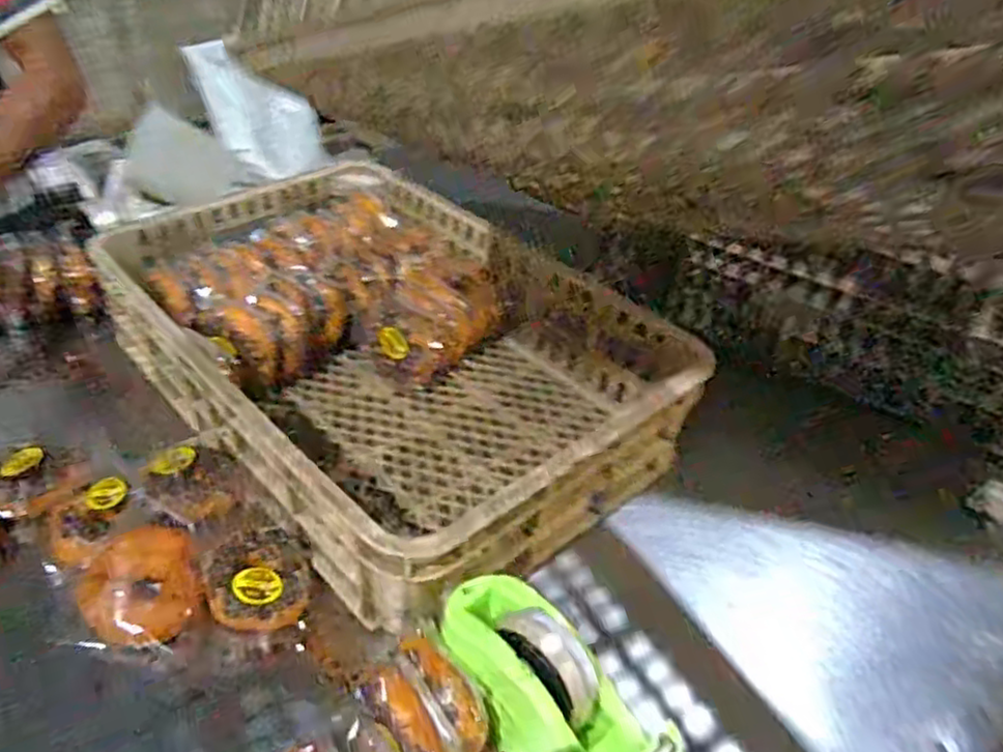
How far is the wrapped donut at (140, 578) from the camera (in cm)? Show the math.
Opposite edges: (74, 588), (203, 587)
Real size ≈ 11.3 cm
Size in pixels = √((203 − 74)² + (588 − 587)²) = 129 px
Focal length ≈ 730 px
Distance from the camera = focal length × real size ÷ size in pixels = 730 × 11.3 ÷ 129 = 63.9 cm
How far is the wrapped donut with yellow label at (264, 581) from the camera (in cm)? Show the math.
Opposite edges: (204, 580), (311, 580)
Real size ≈ 9.5 cm
Size in pixels = 311 − 204 = 107 px
Distance from the camera = focal length × real size ÷ size in pixels = 730 × 9.5 ÷ 107 = 64.8 cm
